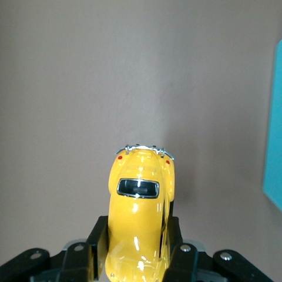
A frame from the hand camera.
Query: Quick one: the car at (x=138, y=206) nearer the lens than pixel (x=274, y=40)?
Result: Yes.
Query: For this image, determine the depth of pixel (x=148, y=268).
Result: 0.139 m.
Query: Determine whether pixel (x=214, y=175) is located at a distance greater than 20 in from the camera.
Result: No.
